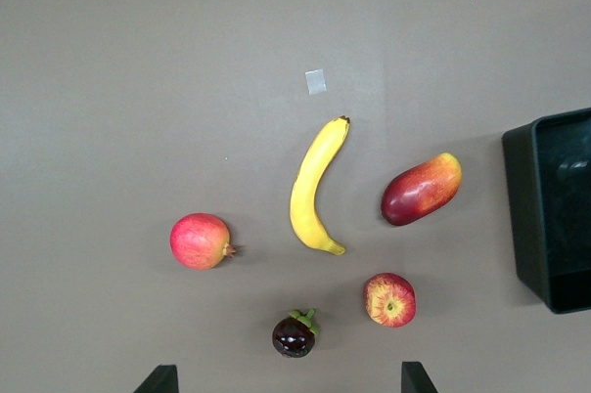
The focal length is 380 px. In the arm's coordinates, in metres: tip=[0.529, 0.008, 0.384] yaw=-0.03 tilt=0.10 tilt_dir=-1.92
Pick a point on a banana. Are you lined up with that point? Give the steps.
Banana: at (307, 225)
Where the gripper would land: (317, 225)
Offset right in the picture ≈ -0.013 m
Offset up in the picture ≈ 0.002 m
Picture right, in the arm's axes = (cos(yaw), sin(yaw)) = (cos(-0.03), sin(-0.03)) = (1.000, -0.030)
Picture up, in the arm's axes = (-sin(yaw), cos(yaw)) = (0.030, 1.000)
Move = offset right × picture right + offset up × picture up = -0.013 × (1.000, -0.030) + 0.002 × (0.030, 1.000) = (-0.013, 0.002) m
Target = tip + move = (0.529, 0.008) + (-0.013, 0.002) = (0.516, 0.010) m
Distance to move = √((-0.013)² + 0.002²) = 0.013 m
Lined up (within 0.02 m)? 0.013 < 0.02, so yes
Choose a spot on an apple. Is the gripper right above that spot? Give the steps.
Apple: at (389, 295)
Where the gripper would land: (317, 225)
Offset right in the picture ≈ 0.095 m
Offset up in the picture ≈ -0.087 m
Picture right, in the arm's axes = (cos(yaw), sin(yaw)) = (cos(-0.03), sin(-0.03)) = (1.000, -0.030)
Picture up, in the arm's axes = (-sin(yaw), cos(yaw)) = (0.030, 1.000)
Move = offset right × picture right + offset up × picture up = 0.095 × (1.000, -0.030) + (-0.087) × (0.030, 1.000) = (0.092, -0.090) m
Target = tip + move = (0.529, 0.008) + (0.092, -0.090) = (0.621, -0.082) m
Distance to move = √(0.092² + (-0.090)²) = 0.129 m
Lined up (within 0.02 m)? 0.129 ≥ 0.02, so no
